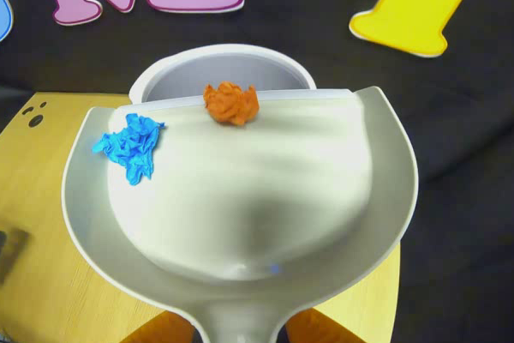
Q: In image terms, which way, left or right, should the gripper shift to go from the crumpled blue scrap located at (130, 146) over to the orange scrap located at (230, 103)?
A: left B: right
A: B: right
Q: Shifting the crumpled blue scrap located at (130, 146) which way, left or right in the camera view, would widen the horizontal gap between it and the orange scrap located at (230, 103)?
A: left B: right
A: A: left
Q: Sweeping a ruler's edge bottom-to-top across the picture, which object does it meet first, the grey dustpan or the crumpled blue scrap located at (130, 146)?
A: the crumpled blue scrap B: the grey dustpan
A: B: the grey dustpan
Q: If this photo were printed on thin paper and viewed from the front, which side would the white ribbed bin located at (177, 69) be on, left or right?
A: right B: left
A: B: left
